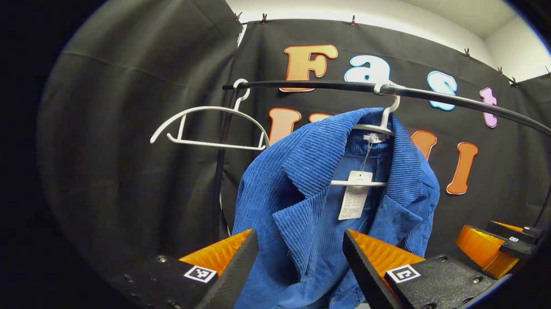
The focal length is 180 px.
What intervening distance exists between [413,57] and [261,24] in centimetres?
86.8

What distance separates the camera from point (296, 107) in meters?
0.761

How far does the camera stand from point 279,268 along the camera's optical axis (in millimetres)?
224

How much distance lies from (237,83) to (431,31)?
1189mm

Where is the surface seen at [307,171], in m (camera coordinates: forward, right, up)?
(0.182, 0.033, -0.020)

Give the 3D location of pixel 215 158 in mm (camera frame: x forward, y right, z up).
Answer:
(915, -320, -28)

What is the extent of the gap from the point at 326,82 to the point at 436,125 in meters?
0.659

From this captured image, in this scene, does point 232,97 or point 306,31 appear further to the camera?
point 306,31

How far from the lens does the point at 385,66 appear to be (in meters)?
0.623

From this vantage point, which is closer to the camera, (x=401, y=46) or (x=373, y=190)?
(x=373, y=190)

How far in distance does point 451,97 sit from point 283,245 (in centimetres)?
35.7

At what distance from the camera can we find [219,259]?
9.5 cm

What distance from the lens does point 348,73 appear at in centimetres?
68.2

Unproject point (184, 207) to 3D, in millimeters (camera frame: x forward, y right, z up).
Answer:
(761, -447, -290)

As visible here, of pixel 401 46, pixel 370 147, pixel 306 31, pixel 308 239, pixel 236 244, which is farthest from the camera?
pixel 306 31

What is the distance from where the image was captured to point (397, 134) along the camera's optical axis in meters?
0.229

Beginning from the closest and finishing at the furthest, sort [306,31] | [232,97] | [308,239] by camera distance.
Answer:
[308,239]
[232,97]
[306,31]

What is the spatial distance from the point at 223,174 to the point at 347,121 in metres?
0.819

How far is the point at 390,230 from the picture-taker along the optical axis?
221 millimetres

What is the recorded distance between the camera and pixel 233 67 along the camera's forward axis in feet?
2.789

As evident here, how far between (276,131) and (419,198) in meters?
0.664

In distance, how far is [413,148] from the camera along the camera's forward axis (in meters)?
0.221

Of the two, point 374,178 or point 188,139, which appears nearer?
point 374,178
